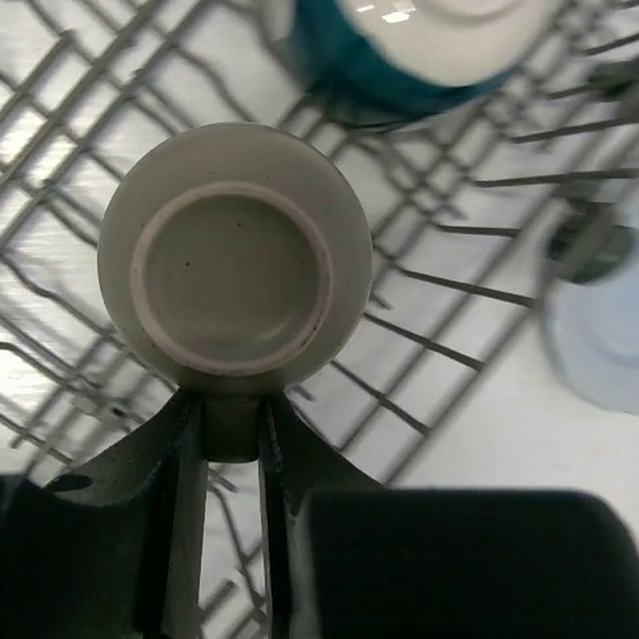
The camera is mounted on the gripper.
- Verify: width of the mug near x=236, y=238 > 0.13 m?
= nope
- Tell me the distance from the viewpoint to the mug near x=236, y=238. In m, please. Number only.
= 0.096
